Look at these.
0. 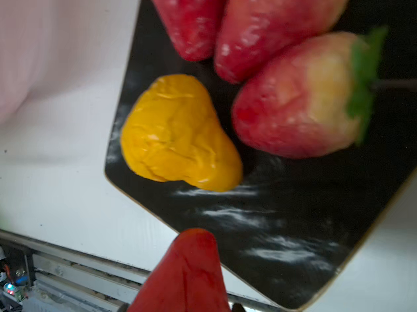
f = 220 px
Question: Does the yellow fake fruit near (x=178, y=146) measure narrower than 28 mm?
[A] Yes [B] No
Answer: [B]

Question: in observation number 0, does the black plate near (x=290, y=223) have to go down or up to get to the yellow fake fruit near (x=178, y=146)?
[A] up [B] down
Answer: [A]

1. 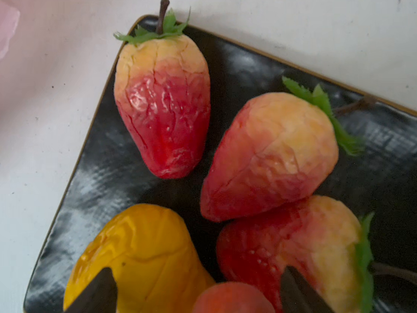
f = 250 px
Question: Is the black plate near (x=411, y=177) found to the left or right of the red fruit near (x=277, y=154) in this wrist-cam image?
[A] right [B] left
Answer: [A]

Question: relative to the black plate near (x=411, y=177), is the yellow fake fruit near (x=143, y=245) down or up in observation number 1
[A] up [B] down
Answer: [B]

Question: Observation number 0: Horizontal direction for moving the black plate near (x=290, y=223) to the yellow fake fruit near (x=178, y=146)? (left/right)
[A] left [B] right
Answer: [A]

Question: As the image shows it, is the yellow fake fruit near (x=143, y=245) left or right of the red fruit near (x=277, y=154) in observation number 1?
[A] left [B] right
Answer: [A]

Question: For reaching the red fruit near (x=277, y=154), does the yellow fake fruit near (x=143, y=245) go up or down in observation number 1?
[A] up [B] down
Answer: [A]

